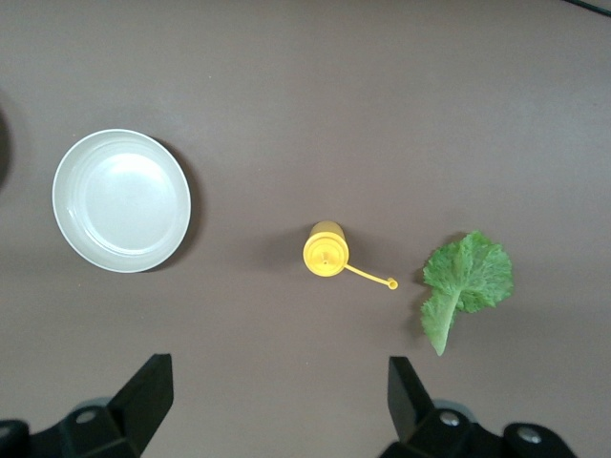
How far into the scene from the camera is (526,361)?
52.9 cm

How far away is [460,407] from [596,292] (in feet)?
0.826

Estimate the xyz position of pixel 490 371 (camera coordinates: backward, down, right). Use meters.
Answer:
(-0.535, 0.206, 0.266)

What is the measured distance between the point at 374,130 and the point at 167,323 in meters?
0.413

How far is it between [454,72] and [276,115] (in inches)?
9.54

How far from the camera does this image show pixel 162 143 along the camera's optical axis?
51.8 cm

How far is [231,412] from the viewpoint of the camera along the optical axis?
0.569 meters

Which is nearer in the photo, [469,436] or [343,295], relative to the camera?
[469,436]

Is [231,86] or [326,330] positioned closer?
[231,86]

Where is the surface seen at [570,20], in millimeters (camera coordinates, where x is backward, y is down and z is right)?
(-465, -267, 333)

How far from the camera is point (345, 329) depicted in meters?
0.539

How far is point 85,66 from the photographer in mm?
510

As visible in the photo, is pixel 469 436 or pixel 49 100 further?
pixel 49 100

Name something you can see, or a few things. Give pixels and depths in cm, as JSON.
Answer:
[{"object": "leaf", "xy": [465, 284], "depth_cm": 49.5}]

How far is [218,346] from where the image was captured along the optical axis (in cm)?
55.5

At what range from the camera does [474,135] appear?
49.1 centimetres

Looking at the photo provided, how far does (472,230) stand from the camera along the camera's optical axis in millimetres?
509

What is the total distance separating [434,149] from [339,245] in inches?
8.80
